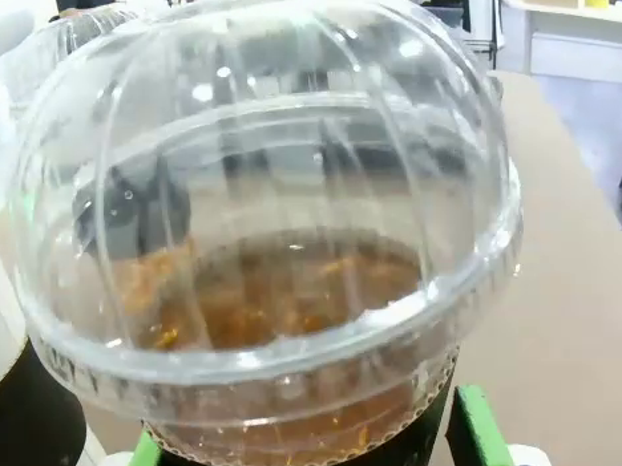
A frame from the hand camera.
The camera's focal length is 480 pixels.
the surface at (562, 45) or the surface at (451, 159) farther away - The surface at (562, 45)
measured depth of the surface at (312, 307) - 7.2 cm
the surface at (388, 282) distance from lens - 7.2 cm
distance camera to the surface at (121, 402) - 6.7 cm
depth to the surface at (283, 137) - 7.2 cm
the surface at (562, 163) depth - 38.5 cm
est. distance the surface at (121, 402) to the surface at (388, 282) - 4.5 cm
